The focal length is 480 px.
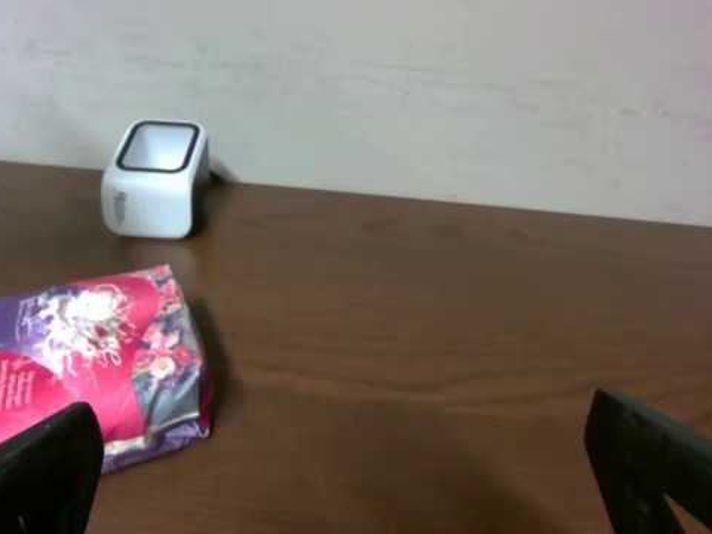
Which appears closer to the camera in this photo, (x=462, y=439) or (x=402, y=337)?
(x=462, y=439)

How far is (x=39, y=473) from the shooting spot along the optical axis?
74mm

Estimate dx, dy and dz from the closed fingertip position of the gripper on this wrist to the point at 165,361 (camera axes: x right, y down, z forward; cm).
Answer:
(-9.8, 1.7, 16.1)

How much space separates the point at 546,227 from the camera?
0.58 metres

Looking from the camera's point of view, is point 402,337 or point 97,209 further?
point 97,209

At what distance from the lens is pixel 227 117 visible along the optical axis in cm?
57.7

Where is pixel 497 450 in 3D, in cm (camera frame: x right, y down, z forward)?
(8.7, 11.2, 29.8)

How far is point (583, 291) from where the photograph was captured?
466 millimetres

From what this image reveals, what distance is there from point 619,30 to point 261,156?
1.378 ft

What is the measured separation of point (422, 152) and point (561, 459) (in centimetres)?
39.1

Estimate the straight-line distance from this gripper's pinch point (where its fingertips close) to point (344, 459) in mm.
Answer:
203

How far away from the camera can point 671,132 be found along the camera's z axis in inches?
22.31

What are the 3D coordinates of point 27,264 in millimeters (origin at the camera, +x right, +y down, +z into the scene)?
(-297, -2, 419)

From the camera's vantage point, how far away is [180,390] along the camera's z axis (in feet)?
0.82

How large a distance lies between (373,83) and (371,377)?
0.36m

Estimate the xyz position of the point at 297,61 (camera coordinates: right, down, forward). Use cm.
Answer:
(-6.7, -23.3, 54.1)

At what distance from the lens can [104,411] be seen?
0.764ft

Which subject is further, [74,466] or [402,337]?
[402,337]

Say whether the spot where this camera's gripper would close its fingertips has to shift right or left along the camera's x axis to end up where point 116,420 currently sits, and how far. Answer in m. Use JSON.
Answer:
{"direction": "left", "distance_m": 0.115}

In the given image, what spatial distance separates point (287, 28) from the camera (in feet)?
1.72

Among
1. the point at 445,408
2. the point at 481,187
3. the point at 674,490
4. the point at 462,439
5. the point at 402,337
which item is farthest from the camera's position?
the point at 481,187

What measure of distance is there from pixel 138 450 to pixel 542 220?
51.0 centimetres

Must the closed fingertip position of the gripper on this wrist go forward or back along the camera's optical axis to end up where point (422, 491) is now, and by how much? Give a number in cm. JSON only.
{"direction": "forward", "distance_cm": 17.4}

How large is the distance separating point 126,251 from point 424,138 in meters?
0.36

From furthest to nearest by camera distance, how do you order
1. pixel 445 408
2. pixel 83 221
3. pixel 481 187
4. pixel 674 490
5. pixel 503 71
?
pixel 481 187
pixel 503 71
pixel 83 221
pixel 445 408
pixel 674 490

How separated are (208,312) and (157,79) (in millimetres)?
330

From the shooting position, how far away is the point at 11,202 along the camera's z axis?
1.694 ft
